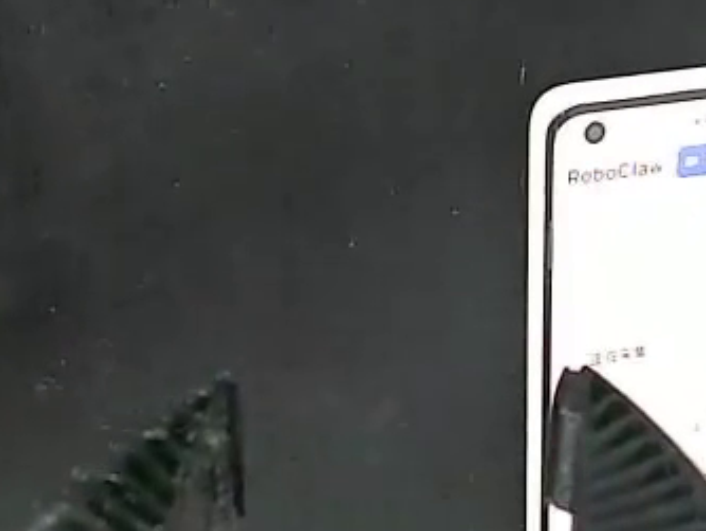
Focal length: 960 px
the white-edged phone at (688,339) distance from lens = 24cm
distance from camera to the surface at (296,276) = 22cm
the surface at (322,168) z distance from camera = 21cm
spatial distance the surface at (565,341) to the white-edged phone at (688,339) = 3cm
the surface at (662,519) depth value = 10cm
point-to-point distance the surface at (322,168)–the surface at (337,441) = 7cm
the surface at (337,441) depth estimate = 23cm
